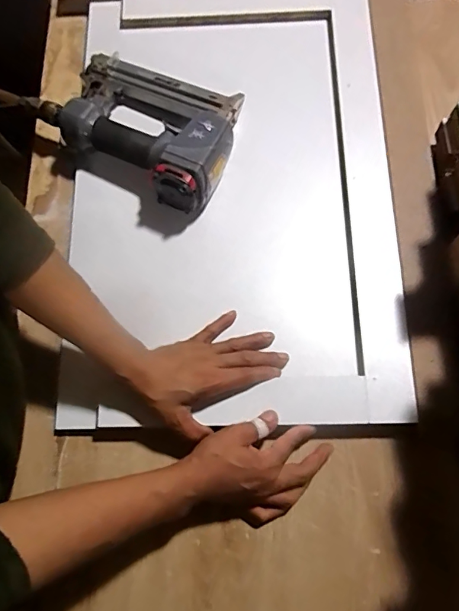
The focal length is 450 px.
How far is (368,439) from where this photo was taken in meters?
0.465

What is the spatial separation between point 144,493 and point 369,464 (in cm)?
23.9

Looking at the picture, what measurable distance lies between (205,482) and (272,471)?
6.4cm

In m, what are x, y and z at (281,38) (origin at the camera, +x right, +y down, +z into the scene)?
(0.070, -0.353, 0.681)

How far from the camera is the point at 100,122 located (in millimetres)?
571

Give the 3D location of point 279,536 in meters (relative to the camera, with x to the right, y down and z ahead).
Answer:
(0.051, 0.240, 0.433)

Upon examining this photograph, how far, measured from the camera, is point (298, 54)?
2.197 feet

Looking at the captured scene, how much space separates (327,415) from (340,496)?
87 millimetres

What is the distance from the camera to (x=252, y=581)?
415mm

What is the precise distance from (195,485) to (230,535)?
0.093m

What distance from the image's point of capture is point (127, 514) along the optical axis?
35.2 cm

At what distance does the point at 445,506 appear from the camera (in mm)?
425

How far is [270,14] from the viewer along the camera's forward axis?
26.75 inches

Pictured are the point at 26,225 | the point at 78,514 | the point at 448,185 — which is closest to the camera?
the point at 78,514

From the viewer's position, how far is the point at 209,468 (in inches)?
15.52

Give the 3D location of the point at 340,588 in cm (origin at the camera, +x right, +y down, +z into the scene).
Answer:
(11.1, 28.4, 41.4)

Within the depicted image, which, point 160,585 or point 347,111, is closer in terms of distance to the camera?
point 160,585

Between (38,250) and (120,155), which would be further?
(120,155)

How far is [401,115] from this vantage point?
62.1cm

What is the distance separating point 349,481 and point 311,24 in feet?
1.981

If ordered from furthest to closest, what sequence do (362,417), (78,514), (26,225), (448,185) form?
1. (448,185)
2. (362,417)
3. (26,225)
4. (78,514)

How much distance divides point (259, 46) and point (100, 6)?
0.762 ft

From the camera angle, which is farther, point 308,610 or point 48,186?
point 48,186
